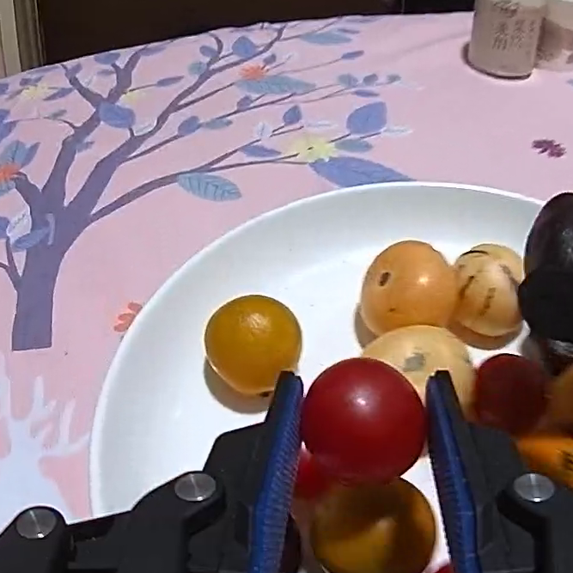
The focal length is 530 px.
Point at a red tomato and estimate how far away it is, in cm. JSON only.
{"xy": [362, 423], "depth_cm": 10.7}
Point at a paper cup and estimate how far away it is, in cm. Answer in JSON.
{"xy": [568, 15], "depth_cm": 44.6}
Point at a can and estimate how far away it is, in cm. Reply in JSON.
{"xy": [506, 27], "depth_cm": 43.3}
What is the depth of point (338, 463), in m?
0.108
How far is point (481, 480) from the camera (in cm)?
8.1
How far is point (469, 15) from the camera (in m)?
0.592
